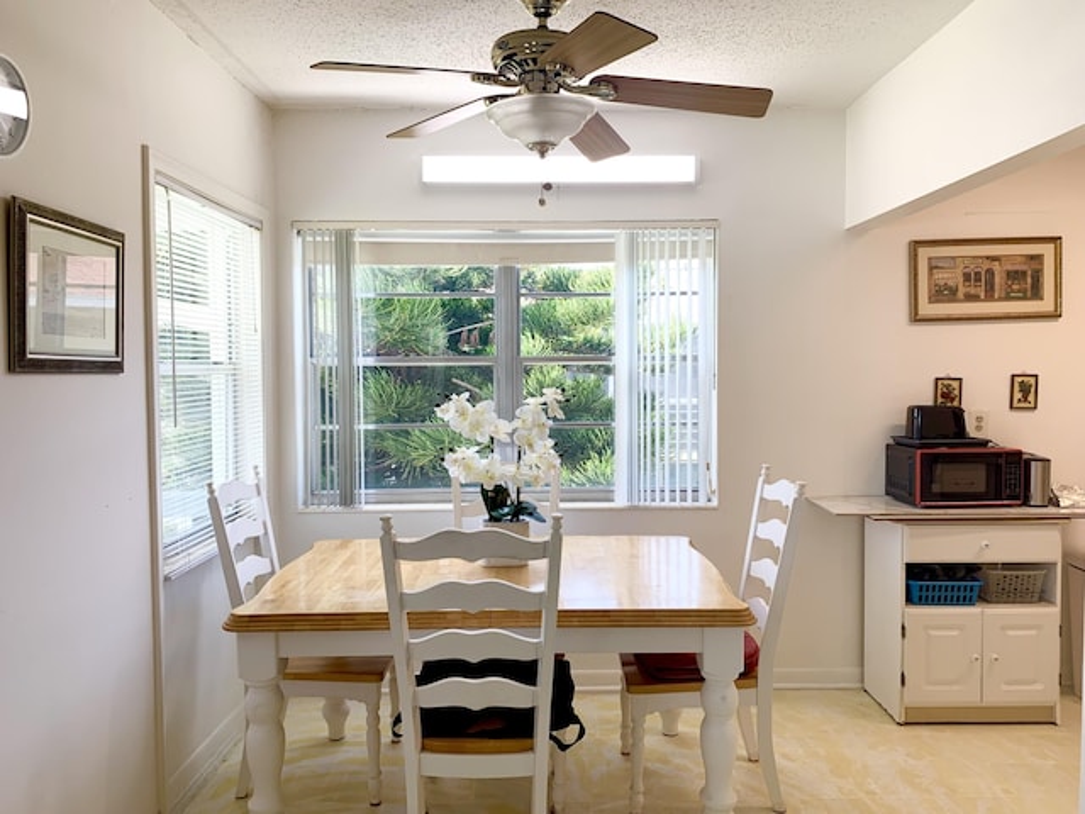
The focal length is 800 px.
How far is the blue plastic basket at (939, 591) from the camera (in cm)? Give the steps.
Opposite edges: (905, 592), (979, 592)
Physical span: about 29.1 cm
Apparent span = 979 - 905 = 74 px
Depth = focal length * physical span / apparent span = 800 * 29.1 / 74 = 314.6 cm
